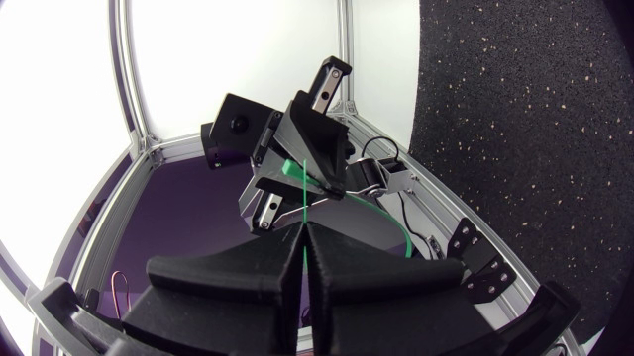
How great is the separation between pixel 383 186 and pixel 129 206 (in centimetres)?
67.3

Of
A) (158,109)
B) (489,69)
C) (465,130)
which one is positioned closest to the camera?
(489,69)

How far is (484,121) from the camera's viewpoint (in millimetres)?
274

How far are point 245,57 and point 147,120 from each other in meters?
0.420

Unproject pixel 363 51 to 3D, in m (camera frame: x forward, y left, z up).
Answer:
(0.626, -0.173, 0.361)

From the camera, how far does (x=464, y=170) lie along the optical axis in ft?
1.118

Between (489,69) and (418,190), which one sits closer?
(489,69)

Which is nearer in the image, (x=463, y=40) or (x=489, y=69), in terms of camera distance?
(x=489, y=69)

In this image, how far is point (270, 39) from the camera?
0.643 metres

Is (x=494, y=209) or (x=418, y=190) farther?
(x=418, y=190)

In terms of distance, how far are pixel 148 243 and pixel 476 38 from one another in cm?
200.8

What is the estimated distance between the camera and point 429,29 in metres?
0.330

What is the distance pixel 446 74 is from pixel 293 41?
51.4 cm

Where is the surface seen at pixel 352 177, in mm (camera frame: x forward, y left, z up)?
(445, -89, -22)

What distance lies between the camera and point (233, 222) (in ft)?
5.212

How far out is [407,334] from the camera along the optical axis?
0.031 metres

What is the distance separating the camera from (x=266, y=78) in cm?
71.1

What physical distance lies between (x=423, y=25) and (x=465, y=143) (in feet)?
0.815

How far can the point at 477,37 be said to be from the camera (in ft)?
0.765

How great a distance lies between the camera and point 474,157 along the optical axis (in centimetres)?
31.3

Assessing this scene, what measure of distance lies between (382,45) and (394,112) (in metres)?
0.186

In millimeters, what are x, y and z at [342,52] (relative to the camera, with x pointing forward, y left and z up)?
(697, -118, 392)

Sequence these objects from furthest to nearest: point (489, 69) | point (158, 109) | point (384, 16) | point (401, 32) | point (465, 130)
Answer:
point (158, 109) → point (384, 16) → point (401, 32) → point (465, 130) → point (489, 69)
